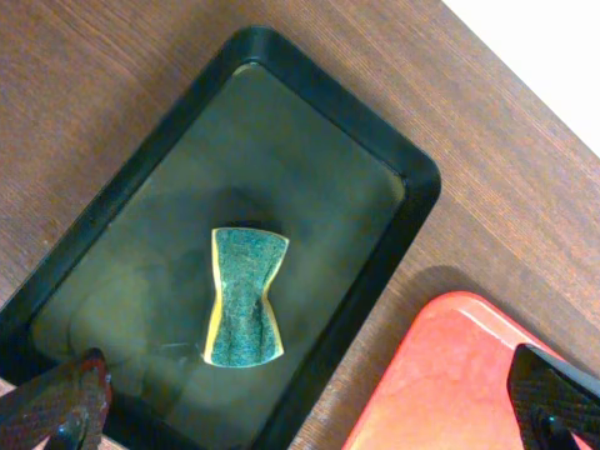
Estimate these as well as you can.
the green-and-yellow sponge depth estimate:
0.275 metres
